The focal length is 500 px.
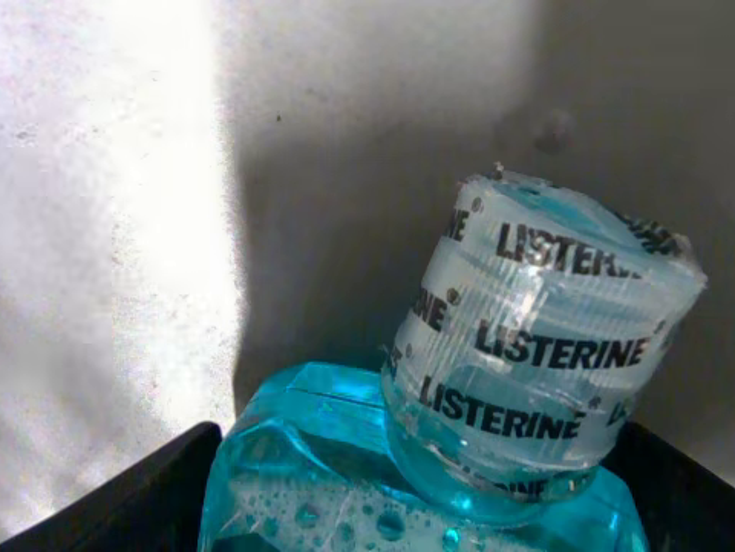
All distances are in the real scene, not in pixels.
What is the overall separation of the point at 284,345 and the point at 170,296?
0.080 feet

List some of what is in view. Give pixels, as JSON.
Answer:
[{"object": "shrink-wrapped cap", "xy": [544, 345]}, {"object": "clear teal Listerine mouthwash bottle", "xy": [421, 491]}]

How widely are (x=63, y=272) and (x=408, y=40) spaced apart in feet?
0.27

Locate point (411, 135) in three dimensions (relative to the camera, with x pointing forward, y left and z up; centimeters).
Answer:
(8.2, -0.7, 2.3)

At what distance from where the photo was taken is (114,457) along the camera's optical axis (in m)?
0.12

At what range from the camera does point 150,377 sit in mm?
108

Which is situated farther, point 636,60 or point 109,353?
point 109,353

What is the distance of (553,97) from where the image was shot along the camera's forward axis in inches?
2.99

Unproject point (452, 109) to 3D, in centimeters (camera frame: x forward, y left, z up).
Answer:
(8.0, -1.4, 2.7)

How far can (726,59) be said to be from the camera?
0.227 feet

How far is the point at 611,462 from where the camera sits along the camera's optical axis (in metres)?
0.08

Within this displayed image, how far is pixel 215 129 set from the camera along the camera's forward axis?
0.09m

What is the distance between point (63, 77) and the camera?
91 mm

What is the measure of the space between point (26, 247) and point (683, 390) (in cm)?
13.0

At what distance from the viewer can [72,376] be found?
0.368 feet

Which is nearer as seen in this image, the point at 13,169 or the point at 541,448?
the point at 541,448
